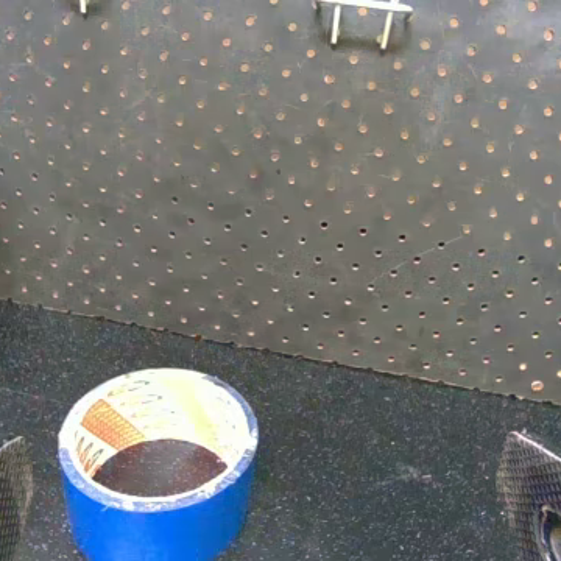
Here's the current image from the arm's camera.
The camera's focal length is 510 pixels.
Along the line the hand is pointing, how far ahead of the fingertips does the pegboard at [474, 234] lie? I need it in mm. A rough figure will do.
229
Across and up/down, how far is the blue tape roll at [158, 458] from where the TCP is pointing? I need it in mm. A rough figure will do.
left by 62, down by 144
Which side would I find the pegboard at [474, 234] on relative to my fingers, left or right?
right
What's the approach distance from the fingertips to the blue tape roll at [158, 458]? I need it in mm. A rough figure will do.
128
